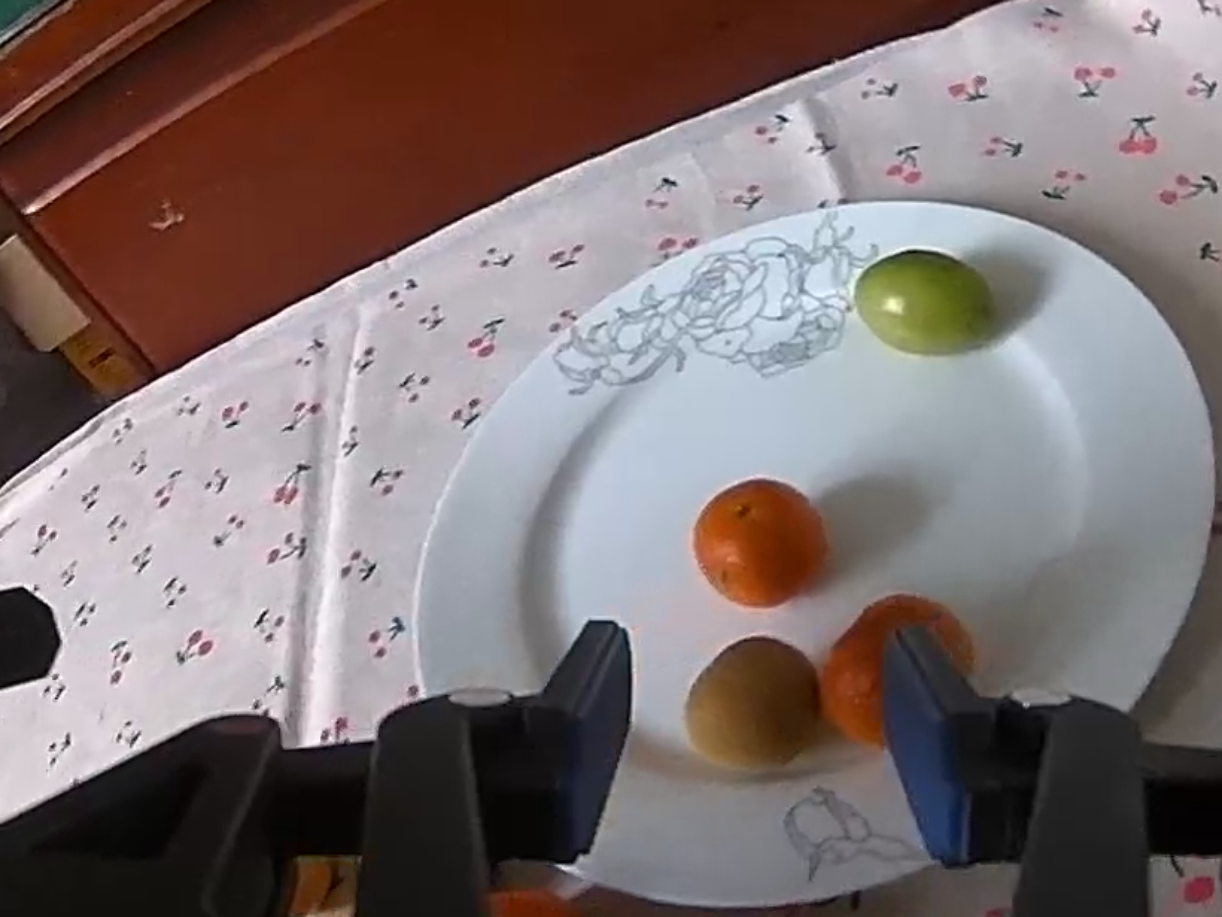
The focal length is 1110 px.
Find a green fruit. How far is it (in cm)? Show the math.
Pixel: (923, 304)
Edge pixels: (853, 303), (996, 303)
Size in pixels = 996 − 853 = 143 px
True size ≈ 3.8 cm
Depth = focal length × true size / size in pixels = 1110 × 3.8 / 143 = 29.5 cm
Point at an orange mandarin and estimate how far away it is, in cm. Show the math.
Pixel: (759, 539)
Edge pixels: (701, 573), (820, 514)
Size in pixels = √((820 − 701)² + (573 − 514)²) = 133 px
True size ≈ 3.0 cm
Depth = focal length × true size / size in pixels = 1110 × 3.0 / 133 = 25.0 cm
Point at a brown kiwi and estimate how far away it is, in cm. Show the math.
Pixel: (751, 703)
Edge pixels: (741, 640), (761, 771)
Size in pixels = √((761 − 741)² + (771 − 640)²) = 133 px
True size ≈ 2.8 cm
Depth = focal length × true size / size in pixels = 1110 × 2.8 / 133 = 23.4 cm
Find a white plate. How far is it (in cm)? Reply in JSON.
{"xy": [1121, 431], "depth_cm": 24.9}
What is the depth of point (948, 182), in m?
0.345
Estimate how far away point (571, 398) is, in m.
0.325
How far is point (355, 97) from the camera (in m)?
0.381
